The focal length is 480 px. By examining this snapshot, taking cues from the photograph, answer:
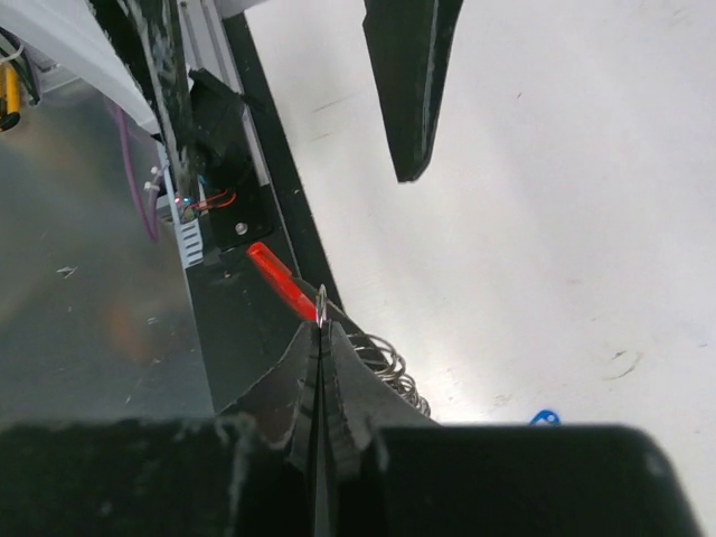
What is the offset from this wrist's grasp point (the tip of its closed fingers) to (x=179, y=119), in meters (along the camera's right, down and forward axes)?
(-0.033, -0.056, -0.032)

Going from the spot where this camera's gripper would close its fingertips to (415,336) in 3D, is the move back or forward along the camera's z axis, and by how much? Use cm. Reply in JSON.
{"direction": "forward", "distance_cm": 34.6}

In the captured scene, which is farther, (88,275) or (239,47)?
(239,47)

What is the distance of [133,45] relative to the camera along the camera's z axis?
0.444ft

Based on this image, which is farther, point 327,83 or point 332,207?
point 327,83

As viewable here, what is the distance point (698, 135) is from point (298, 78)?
45.6 centimetres

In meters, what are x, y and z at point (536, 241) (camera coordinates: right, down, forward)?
(0.183, -0.028, 0.511)

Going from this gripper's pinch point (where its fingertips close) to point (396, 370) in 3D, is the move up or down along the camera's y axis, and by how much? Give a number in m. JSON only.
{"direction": "down", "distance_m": 0.083}

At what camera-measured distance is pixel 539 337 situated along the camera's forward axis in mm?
479

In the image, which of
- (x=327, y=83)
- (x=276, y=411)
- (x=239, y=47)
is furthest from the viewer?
(x=239, y=47)

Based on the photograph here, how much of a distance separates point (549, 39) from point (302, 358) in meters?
0.611

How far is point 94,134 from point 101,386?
347mm

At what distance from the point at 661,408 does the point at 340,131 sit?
43.7 centimetres

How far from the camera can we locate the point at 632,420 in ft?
1.466

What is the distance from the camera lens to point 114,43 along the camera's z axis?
5.48 inches

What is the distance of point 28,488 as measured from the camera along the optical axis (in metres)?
0.029

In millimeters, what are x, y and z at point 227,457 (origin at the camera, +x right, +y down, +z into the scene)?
(-9, 12, 31)

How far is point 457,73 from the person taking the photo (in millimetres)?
591

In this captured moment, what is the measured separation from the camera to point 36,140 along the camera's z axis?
64.9cm

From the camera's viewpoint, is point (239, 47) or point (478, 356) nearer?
point (478, 356)

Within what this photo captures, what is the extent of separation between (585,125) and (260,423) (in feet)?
1.875

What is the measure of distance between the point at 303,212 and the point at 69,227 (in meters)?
0.309

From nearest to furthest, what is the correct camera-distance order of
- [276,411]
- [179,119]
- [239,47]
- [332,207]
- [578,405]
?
[276,411], [179,119], [578,405], [332,207], [239,47]

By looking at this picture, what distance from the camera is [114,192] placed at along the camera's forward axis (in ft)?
1.974

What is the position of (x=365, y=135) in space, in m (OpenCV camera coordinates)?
(0.007, -0.158, 0.580)

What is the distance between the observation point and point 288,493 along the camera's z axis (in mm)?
49

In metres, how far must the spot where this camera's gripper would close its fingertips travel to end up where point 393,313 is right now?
0.360
